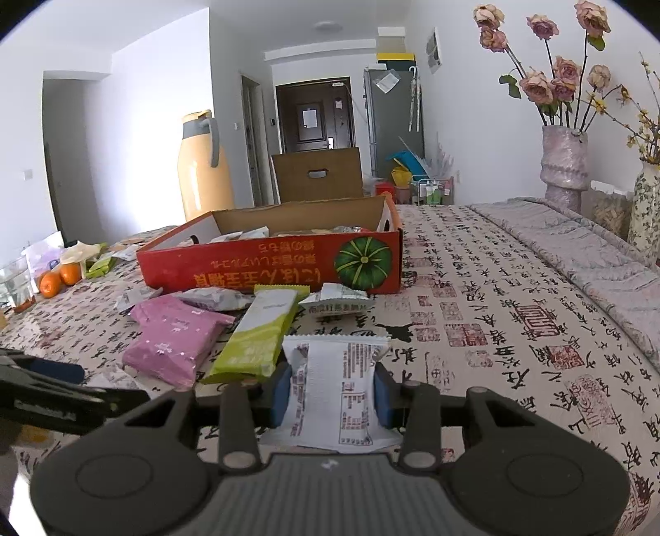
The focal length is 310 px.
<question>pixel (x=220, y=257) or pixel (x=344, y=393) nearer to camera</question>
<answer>pixel (x=344, y=393)</answer>
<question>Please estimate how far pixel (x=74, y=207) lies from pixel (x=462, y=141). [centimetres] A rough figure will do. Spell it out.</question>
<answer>four hundred thirty-nine centimetres</answer>
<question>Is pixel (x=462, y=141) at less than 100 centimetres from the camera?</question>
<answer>no</answer>
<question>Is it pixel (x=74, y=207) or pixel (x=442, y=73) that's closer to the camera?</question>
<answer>pixel (x=442, y=73)</answer>
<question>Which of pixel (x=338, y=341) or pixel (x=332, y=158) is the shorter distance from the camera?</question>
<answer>pixel (x=338, y=341)</answer>
